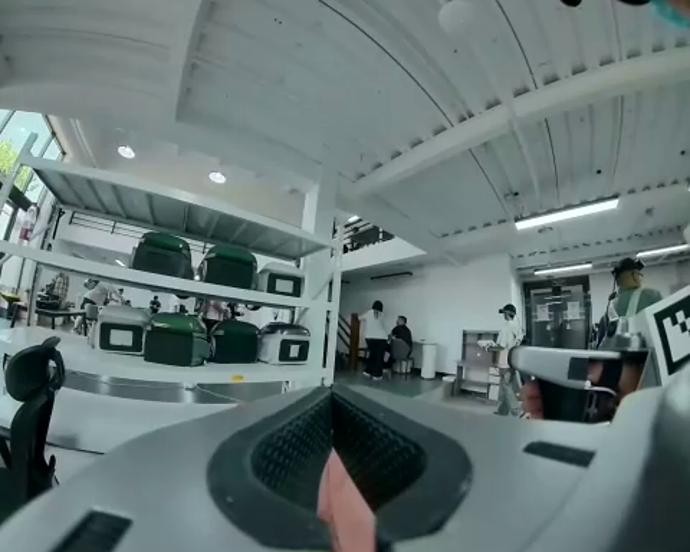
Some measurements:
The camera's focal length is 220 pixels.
**Question:** What's the depth of pixel (347,324) in this frame? A rough figure will do.
**Answer:** ~5.4 m

**Question:** Is it the case that pixel (411,200) lies farther from the camera than pixel (255,279)?
**Answer:** yes

**Question:** What's the range from the camera to pixel (293,229)? A rough figure will do.
**Answer:** ~1.3 m

**Question:** In terms of distance from the camera, by what margin does pixel (316,332) exceed pixel (288,362)? A rough figure will do.
**Answer:** ~0.5 m

**Question:** Measure the straight-line distance from pixel (316,332) to pixel (255,279). A rough figure will do.
**Answer:** ~0.8 m

